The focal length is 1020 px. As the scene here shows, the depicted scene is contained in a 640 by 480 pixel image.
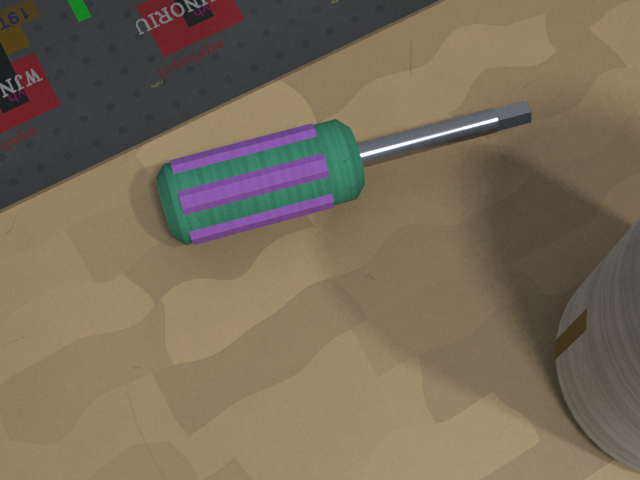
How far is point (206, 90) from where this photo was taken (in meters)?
1.262

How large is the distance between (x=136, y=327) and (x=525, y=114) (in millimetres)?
122

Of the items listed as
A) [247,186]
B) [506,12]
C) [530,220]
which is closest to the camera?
[247,186]

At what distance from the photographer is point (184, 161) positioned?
26.9cm

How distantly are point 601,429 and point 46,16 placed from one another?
3.846ft

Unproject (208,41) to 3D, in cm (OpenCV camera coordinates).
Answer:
(-14.1, -25.0, 128.4)

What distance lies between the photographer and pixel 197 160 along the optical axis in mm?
269

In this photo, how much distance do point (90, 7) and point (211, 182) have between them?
43.43 inches

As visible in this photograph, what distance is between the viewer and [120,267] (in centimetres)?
28.4

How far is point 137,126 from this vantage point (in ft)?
4.087

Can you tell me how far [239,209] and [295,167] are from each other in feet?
0.061

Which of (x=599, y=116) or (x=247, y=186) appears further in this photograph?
(x=599, y=116)

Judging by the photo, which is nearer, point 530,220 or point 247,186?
point 247,186

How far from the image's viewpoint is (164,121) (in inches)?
49.13

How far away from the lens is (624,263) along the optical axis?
0.695 ft

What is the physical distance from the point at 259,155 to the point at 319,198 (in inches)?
0.78

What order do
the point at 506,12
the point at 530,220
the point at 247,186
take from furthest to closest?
1. the point at 506,12
2. the point at 530,220
3. the point at 247,186

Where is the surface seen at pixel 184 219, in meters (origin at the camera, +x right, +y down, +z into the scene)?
(-0.035, -0.005, 0.266)

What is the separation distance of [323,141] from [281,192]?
0.058 feet

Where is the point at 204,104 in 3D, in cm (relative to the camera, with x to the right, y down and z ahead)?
(-14.2, -16.7, 125.6)

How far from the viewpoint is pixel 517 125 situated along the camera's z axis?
0.932 ft

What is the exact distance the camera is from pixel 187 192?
265 millimetres

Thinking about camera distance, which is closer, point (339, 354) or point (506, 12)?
point (339, 354)
